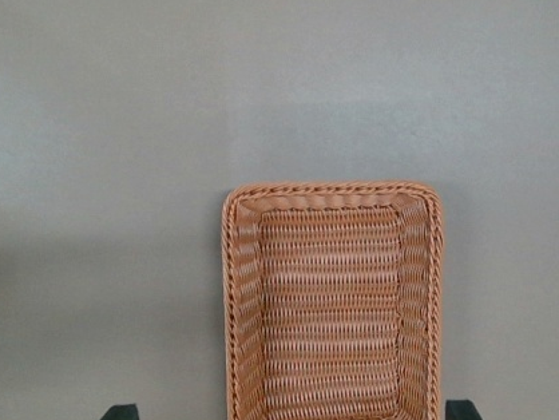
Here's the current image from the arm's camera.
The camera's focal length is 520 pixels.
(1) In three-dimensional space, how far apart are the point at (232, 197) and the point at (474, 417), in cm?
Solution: 46.3cm
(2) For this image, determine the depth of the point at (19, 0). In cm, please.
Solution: 61.9cm
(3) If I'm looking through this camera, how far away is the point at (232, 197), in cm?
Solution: 57.5cm
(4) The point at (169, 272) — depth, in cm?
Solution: 63.8cm
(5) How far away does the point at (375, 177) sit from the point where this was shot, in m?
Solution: 0.614m
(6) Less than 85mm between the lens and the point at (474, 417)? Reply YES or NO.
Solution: NO
